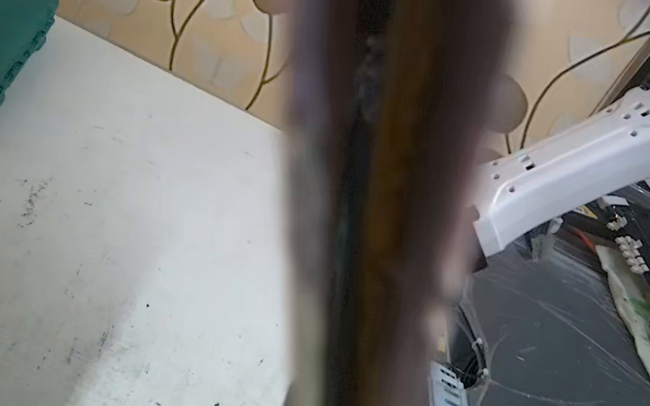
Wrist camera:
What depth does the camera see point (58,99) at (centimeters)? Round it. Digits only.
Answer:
54
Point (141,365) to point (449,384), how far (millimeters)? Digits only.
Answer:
288
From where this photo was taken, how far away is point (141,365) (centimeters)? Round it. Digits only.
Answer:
40
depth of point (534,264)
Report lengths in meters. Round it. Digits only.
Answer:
0.77
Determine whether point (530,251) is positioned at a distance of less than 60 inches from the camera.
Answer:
yes
